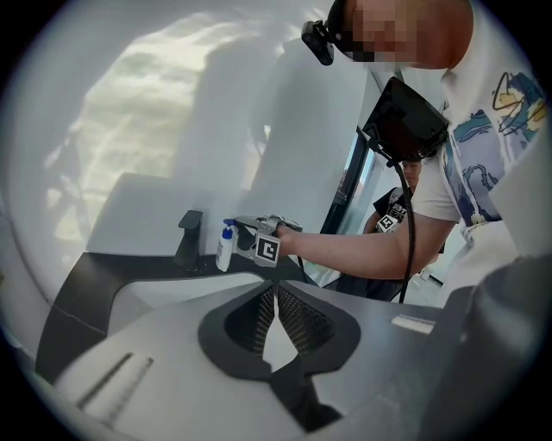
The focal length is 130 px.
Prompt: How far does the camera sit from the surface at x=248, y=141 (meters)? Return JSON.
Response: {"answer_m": 0.368}

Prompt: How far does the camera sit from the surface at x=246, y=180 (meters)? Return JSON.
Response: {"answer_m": 0.418}

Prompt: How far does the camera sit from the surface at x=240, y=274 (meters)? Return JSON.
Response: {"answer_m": 0.417}

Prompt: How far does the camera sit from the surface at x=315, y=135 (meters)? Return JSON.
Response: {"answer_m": 0.490}

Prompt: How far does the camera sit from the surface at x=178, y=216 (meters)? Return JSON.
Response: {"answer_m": 0.341}

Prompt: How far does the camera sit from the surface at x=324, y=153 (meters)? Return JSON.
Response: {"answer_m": 0.561}

